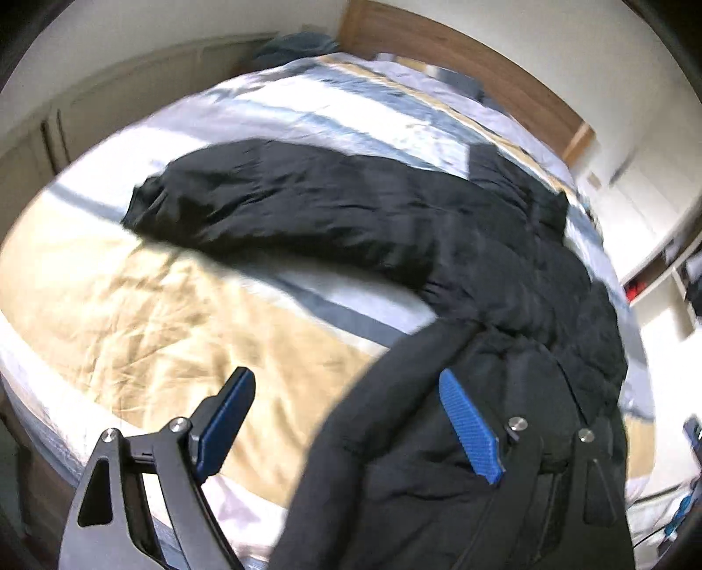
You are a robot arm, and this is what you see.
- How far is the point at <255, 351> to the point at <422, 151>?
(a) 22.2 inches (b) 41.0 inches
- a
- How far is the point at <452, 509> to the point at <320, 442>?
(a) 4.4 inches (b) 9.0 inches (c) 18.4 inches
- a
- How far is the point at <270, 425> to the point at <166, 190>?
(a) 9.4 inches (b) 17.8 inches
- a
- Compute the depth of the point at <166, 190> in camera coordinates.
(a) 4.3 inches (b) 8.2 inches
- b
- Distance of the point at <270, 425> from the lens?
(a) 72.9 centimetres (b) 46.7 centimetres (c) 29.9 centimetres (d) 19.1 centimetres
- d
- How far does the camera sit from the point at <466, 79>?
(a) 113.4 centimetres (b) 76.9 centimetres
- a
